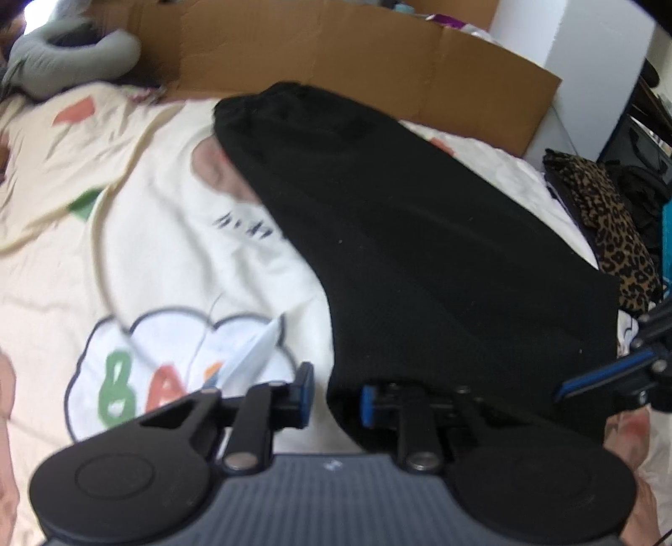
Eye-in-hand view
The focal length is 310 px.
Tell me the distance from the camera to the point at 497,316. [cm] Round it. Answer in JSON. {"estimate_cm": 22}
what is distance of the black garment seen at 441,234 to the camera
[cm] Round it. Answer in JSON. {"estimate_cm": 26}
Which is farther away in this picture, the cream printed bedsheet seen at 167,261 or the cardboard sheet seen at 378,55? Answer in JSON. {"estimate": "cardboard sheet"}
